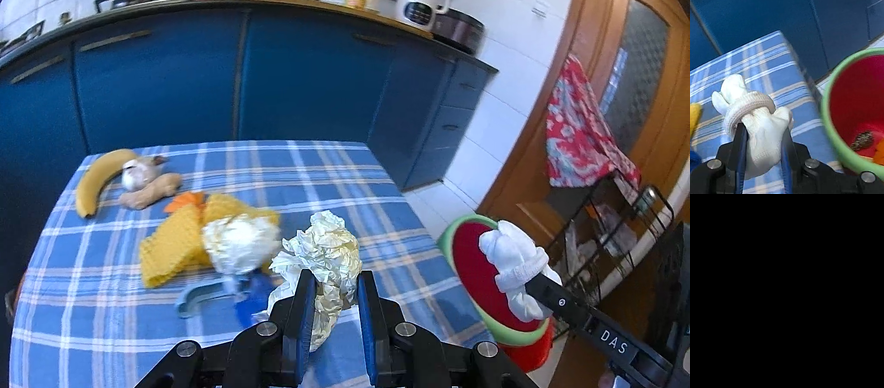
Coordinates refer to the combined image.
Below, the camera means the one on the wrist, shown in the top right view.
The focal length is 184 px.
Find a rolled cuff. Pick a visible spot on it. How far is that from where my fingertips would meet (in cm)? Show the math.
Where the fingertips would meet: pixel (764, 132), depth ≈ 12.9 cm
Rolled cuff: pixel (750, 103), depth ≈ 11.8 cm
Forward = object depth - fingertip depth = 11.8 - 12.9 = -1.1 cm
Right of the fingertips ≈ -0.9 cm
Down from the fingertips ≈ -2.2 cm
Total distance = √(forward² + right² + down²) = √((-1.1)² + (-0.9)² + (-2.2)²) = 2.6 cm
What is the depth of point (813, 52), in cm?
92.2
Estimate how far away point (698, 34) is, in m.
0.670
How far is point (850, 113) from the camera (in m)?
0.394
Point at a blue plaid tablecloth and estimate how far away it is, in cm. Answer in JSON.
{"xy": [764, 69], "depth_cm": 38.0}
